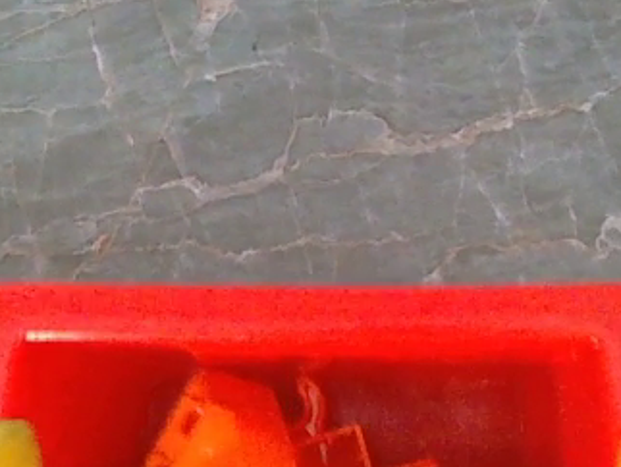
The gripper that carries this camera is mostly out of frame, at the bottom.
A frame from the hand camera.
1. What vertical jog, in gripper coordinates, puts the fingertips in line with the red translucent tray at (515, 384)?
61 mm down
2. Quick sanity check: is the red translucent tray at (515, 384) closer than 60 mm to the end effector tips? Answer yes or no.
No
